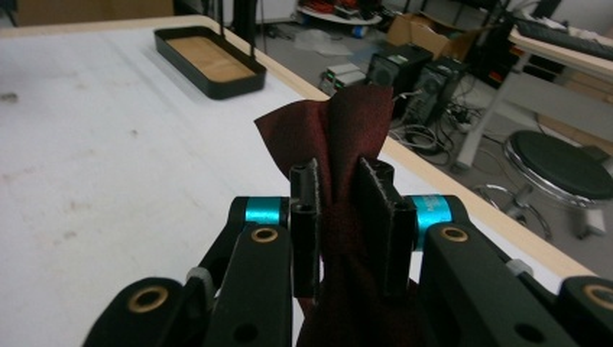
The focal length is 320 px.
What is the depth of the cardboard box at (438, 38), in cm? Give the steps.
True span: about 64.9 cm
Edge pixels: (389, 28), (472, 45)
Span in the image = sqrt((472 - 389)^2 + (45 - 28)^2) = 85 px
Depth = focal length * true span / span in the image = 320 * 64.9 / 85 = 244.3 cm
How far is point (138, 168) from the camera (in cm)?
32.4
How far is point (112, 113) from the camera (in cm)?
38.0
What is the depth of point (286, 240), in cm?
6.7
